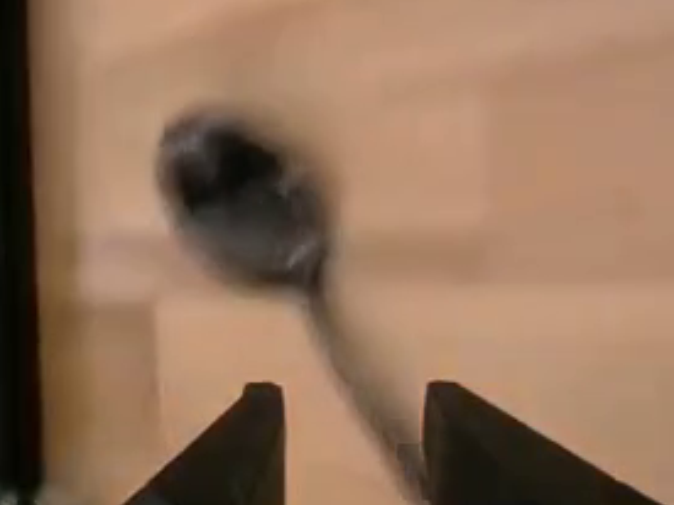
distance from camera to pixel (290, 410) (cm) ... 23.0
shallower of pixel (359, 69) and pixel (111, 82) ... pixel (359, 69)
closer to camera (pixel (427, 376) vs pixel (238, 35)) ... pixel (427, 376)
the spoon at pixel (268, 229) distance to camera (cm) ... 23.1
point-to-point distance the spoon at pixel (268, 229)–pixel (290, 410) (cm) ... 5.3
distance camera to pixel (432, 373) (cm) ... 20.8
pixel (643, 207) depth (cm) ... 18.4
